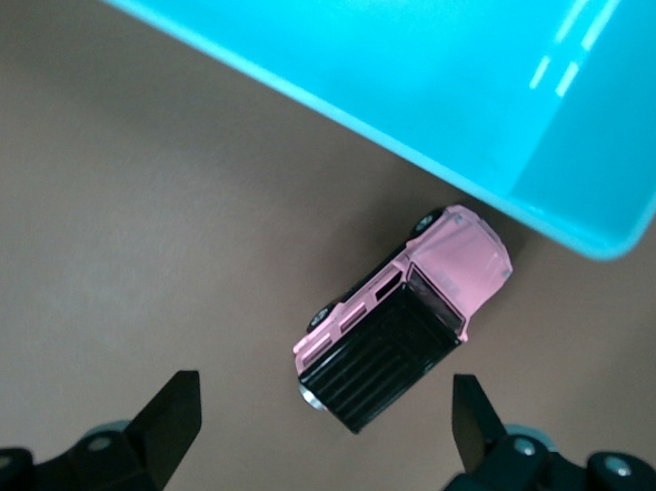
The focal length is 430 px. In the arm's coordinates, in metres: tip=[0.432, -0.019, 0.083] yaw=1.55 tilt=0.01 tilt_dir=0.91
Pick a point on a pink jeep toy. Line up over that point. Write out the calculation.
Pink jeep toy: pixel (374, 341)
Going straight down, the gripper lands at: (335, 328)
Error right in the picture: about 0.019 m
Error up in the picture: about -0.004 m
Picture right, in the arm's axes = (cos(yaw), sin(yaw)) = (cos(1.55), sin(1.55)) = (0.021, 1.000)
Picture up, in the arm's axes = (-sin(yaw), cos(yaw)) = (-1.000, 0.021)
Move = error right * picture right + error up * picture up = 0.019 * (0.021, 1.000) + (-0.004) * (-1.000, 0.021) = (0.004, 0.019) m
Target = tip + move = (0.432, -0.019) + (0.004, 0.019) = (0.436, 0.000) m
Length of the move = sqrt(0.004^2 + 0.019^2) = 0.019 m
Lined up before the move (within 0.02 m)? 0.019 < 0.02, so yes
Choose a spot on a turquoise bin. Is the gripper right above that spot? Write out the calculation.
Turquoise bin: pixel (545, 82)
Going straight down, the gripper lands at: (335, 328)
Error right in the picture: about 0.117 m
Error up in the picture: about 0.128 m
Picture right, in the arm's axes = (cos(yaw), sin(yaw)) = (cos(1.55), sin(1.55)) = (0.021, 1.000)
Picture up, in the arm's axes = (-sin(yaw), cos(yaw)) = (-1.000, 0.021)
Move = error right * picture right + error up * picture up = 0.117 * (0.021, 1.000) + 0.128 * (-1.000, 0.021) = (-0.126, 0.120) m
Target = tip + move = (0.432, -0.019) + (-0.126, 0.120) = (0.306, 0.101) m
Length of the move = sqrt((-0.126)^2 + 0.120^2) = 0.174 m
Lined up (within 0.02 m)? 0.174 >= 0.02, so no
